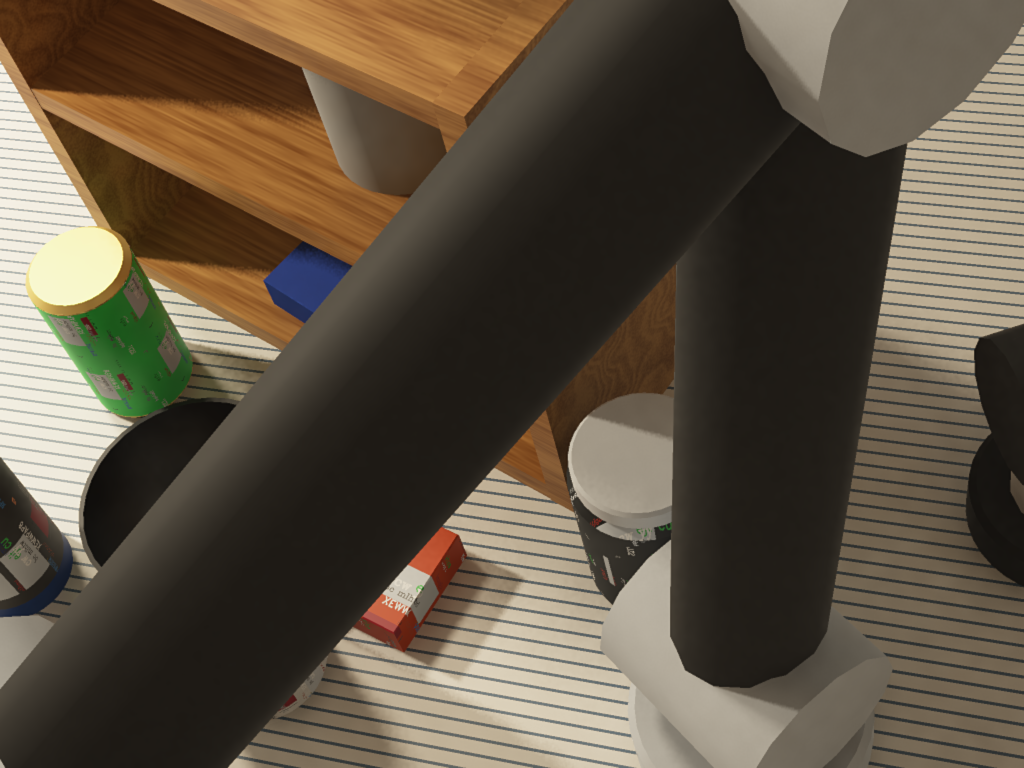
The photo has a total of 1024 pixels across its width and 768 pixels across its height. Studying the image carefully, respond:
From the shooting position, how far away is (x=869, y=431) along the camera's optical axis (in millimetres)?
995

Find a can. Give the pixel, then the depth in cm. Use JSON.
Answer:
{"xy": [109, 320], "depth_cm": 100.3}

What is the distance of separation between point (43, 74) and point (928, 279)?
1.814 ft

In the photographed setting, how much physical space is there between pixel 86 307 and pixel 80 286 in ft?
0.049

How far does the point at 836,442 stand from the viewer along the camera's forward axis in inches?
25.29

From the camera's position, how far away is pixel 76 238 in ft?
3.336

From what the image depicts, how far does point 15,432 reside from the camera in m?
1.098

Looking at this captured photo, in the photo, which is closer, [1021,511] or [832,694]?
[832,694]

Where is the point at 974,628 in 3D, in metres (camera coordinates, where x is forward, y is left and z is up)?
(0.917, -0.251, -0.133)

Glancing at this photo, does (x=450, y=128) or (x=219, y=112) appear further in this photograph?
(x=219, y=112)

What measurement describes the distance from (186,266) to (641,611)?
0.462m

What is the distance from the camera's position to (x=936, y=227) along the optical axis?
106.7 centimetres

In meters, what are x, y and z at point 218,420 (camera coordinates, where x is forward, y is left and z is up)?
(1.044, 0.181, -0.023)

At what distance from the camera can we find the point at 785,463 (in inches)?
25.17

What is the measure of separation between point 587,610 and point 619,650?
132 mm

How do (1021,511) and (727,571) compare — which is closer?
(727,571)

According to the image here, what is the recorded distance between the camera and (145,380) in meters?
1.056

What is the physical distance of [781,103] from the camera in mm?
475
